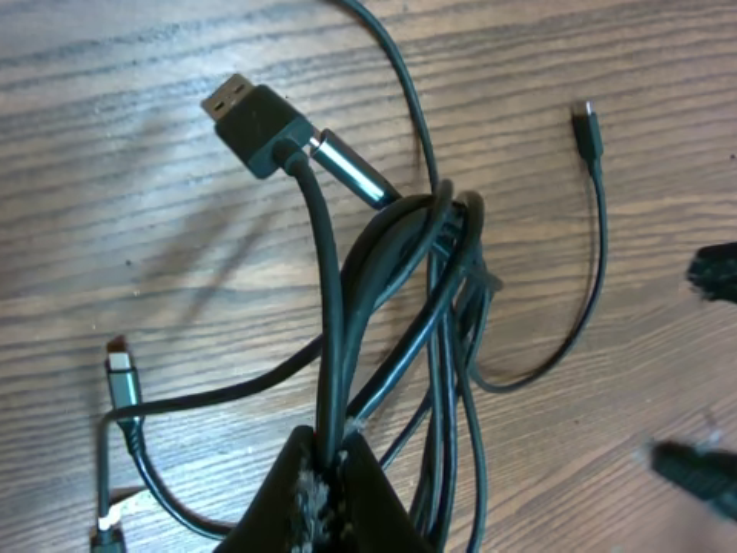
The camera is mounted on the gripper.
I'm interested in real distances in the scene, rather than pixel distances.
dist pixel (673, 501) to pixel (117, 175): 45.7 cm
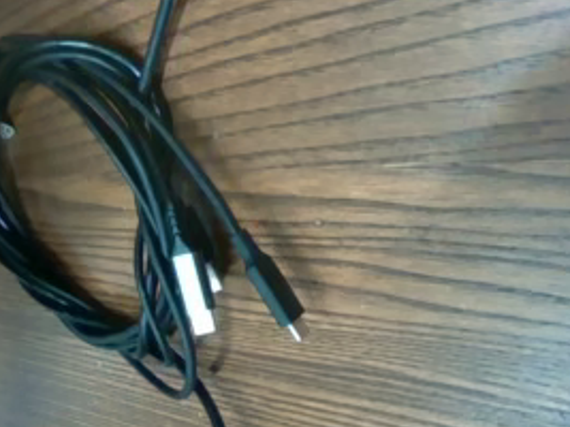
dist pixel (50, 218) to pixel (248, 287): 10.9 cm
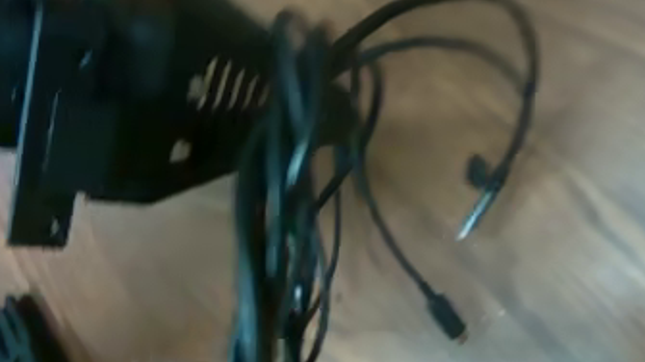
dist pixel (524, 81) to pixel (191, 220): 26.1 cm
